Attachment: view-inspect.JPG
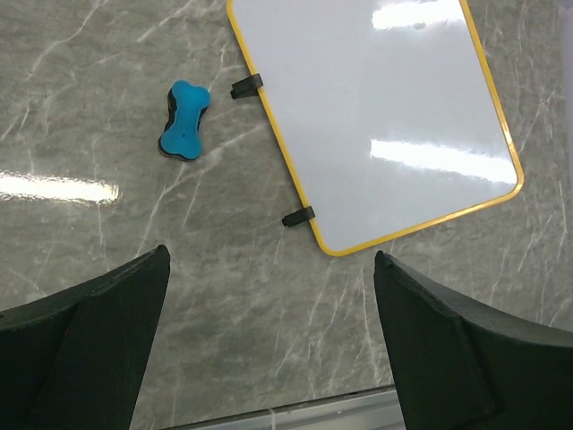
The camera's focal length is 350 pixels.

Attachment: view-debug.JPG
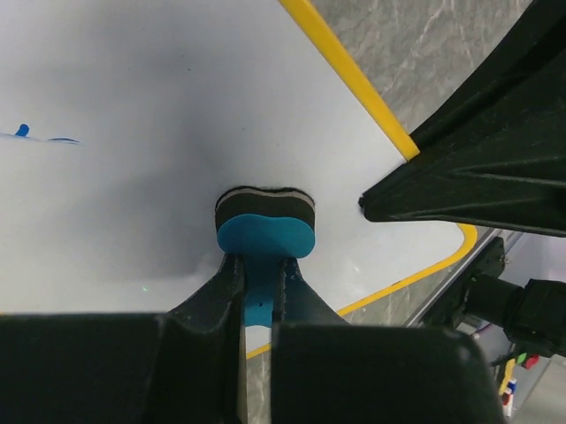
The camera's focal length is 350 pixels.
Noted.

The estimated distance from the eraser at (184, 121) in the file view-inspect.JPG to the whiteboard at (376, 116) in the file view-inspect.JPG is 7.4 inches.
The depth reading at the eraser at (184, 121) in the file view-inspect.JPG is 13.0 inches.
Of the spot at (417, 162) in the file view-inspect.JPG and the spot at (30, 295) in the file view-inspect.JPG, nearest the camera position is the spot at (30, 295) in the file view-inspect.JPG.
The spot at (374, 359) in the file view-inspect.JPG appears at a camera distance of 17.0 inches.
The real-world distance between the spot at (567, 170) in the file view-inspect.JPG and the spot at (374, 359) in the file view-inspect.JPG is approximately 22.5 inches.
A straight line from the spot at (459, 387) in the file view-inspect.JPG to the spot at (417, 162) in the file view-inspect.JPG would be 11.9 inches long.
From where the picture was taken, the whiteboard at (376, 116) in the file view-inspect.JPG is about 13.8 inches away.
